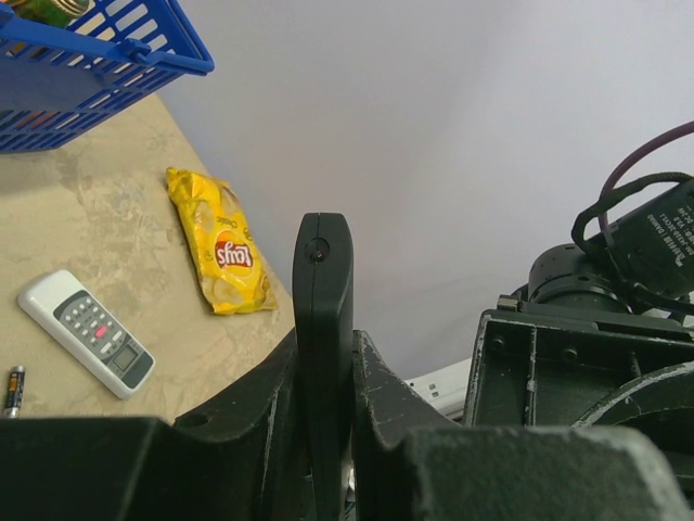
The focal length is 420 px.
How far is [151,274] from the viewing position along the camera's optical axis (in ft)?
1.693

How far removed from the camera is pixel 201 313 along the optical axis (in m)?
0.565

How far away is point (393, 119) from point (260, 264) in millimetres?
334

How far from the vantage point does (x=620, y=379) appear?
0.175 m

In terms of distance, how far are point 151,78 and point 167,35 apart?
0.066 metres

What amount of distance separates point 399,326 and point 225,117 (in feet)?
1.679

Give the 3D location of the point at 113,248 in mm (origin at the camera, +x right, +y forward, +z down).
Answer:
(-277, 482, -18)

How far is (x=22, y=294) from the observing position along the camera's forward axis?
35.7 centimetres

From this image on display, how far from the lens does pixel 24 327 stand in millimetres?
355

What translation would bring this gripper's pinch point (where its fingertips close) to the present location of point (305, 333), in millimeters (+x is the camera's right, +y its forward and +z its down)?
(-2, -59, -10)

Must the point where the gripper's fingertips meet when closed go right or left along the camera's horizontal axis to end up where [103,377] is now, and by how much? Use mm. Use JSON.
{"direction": "left", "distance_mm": 224}

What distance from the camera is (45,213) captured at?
0.424 meters

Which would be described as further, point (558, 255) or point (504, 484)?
point (558, 255)

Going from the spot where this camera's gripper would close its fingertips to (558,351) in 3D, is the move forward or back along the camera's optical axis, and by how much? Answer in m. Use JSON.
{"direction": "forward", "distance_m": 0.037}

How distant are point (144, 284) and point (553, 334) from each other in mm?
460

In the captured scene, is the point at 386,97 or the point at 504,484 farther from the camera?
the point at 386,97

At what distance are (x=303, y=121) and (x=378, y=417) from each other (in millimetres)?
733

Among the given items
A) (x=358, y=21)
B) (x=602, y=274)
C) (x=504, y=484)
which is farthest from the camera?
(x=358, y=21)

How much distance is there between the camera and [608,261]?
0.256 meters

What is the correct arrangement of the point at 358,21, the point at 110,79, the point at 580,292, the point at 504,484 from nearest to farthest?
the point at 504,484, the point at 580,292, the point at 110,79, the point at 358,21

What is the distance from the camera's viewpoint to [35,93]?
322 millimetres

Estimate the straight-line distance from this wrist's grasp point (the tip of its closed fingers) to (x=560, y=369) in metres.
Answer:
0.107

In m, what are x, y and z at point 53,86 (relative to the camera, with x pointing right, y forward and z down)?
(-0.233, 0.324, -0.138)

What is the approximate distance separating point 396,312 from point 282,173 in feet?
1.124

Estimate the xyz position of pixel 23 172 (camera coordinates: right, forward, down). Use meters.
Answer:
(-0.335, 0.424, -0.093)

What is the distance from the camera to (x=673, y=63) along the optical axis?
634mm

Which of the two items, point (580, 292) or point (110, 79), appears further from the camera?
point (110, 79)
